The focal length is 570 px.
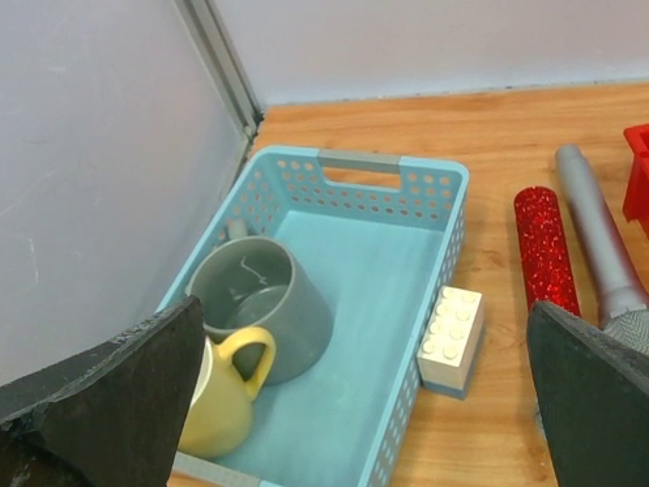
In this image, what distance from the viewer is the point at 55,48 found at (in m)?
0.475

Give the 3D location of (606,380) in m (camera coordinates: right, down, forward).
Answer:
(0.051, 0.025, 0.097)

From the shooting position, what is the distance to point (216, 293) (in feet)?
1.575

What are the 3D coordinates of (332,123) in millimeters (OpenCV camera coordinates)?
(11, -145, 686)

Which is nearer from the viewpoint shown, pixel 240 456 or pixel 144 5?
pixel 240 456

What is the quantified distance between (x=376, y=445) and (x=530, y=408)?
0.140 meters

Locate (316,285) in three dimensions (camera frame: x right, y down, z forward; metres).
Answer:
(-0.006, 0.039, 0.537)

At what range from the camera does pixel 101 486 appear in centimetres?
9.5

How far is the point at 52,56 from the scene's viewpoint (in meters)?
0.473

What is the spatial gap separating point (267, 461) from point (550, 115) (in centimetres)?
45.2

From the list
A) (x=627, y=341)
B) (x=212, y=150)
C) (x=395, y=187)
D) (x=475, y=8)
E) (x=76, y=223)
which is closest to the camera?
(x=627, y=341)

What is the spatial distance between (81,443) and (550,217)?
0.449 metres

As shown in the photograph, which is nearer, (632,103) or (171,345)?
(171,345)

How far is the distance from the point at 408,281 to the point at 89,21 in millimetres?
363

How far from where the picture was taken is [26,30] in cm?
45.0

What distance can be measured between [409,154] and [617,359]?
53.4 cm

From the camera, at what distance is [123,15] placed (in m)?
0.552

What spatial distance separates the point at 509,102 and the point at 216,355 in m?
0.438

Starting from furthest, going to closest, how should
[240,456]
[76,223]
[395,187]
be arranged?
[395,187] → [76,223] → [240,456]

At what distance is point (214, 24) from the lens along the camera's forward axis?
67.0cm

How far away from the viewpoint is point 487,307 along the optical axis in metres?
0.474

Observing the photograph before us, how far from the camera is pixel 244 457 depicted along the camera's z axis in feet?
1.473
